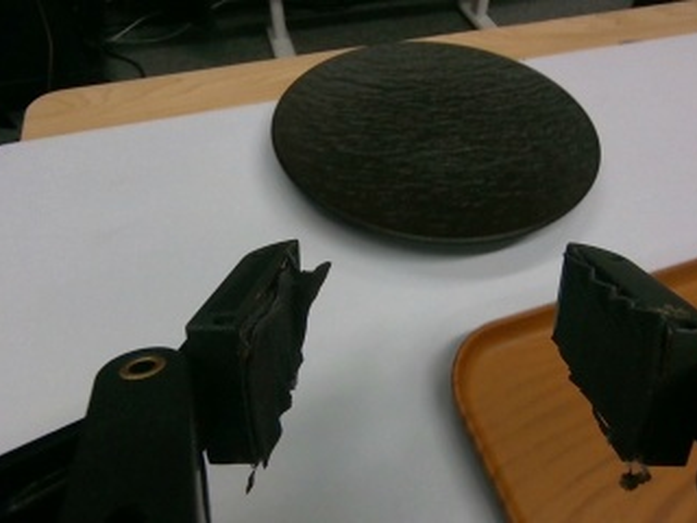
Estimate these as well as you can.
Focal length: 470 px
camera range to the point at 231,96	40 cm
the point at 484,373 z distance from camera	21 cm
the point at 680,229 z-depth	27 cm
distance camera to the point at 229,201	29 cm
depth reading for the point at 66,164	32 cm
the point at 160,336 z-depth	23 cm
